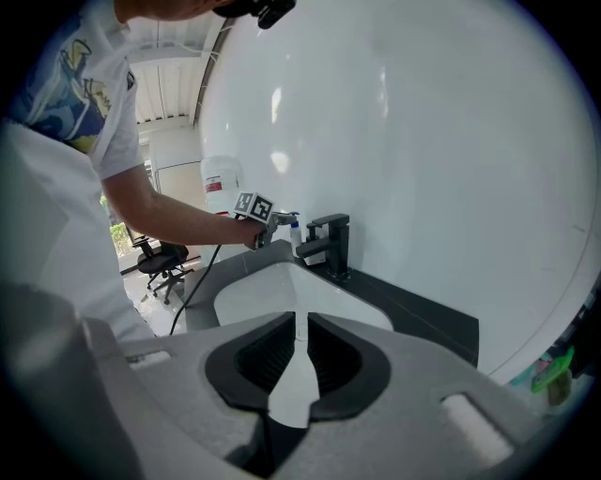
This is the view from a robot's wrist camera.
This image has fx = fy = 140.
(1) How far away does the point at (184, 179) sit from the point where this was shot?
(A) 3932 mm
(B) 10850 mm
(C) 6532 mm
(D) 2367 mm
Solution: (D)
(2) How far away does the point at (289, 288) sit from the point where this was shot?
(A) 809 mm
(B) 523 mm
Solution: (B)
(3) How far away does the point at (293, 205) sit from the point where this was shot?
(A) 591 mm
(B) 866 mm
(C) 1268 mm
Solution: (A)
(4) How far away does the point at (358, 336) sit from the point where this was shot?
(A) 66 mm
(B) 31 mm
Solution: (A)
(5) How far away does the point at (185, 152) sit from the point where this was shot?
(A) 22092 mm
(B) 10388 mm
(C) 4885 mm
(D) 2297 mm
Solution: (D)
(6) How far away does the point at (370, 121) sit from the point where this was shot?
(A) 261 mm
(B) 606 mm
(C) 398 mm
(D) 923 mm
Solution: (A)
